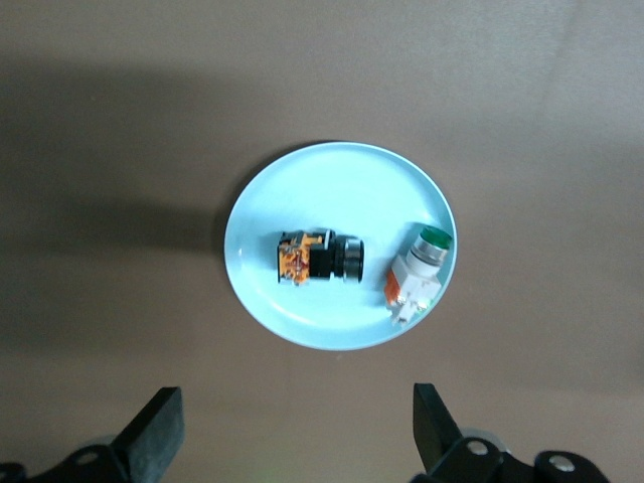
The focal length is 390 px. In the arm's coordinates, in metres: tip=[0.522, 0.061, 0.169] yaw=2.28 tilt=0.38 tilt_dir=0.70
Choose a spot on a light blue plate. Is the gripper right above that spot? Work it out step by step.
Light blue plate: at (358, 190)
Where the gripper would land: (311, 226)
Gap right in the picture ≈ 0.037 m
Gap up in the picture ≈ 0.030 m
Picture right, in the arm's axes = (cos(yaw), sin(yaw)) = (cos(2.28), sin(2.28)) = (-0.651, 0.759)
Picture up, in the arm's axes = (-sin(yaw), cos(yaw)) = (-0.759, -0.651)
Move = gap right * picture right + gap up * picture up = 0.037 * (-0.651, 0.759) + 0.030 * (-0.759, -0.651) = (-0.047, 0.009) m
New position = tip + move = (0.522, 0.061) + (-0.047, 0.009) = (0.475, 0.070) m
Distance to move = sqrt((-0.047)^2 + 0.009^2) = 0.048 m
Lined up (within 0.02 m)? 0.048 >= 0.02, so no
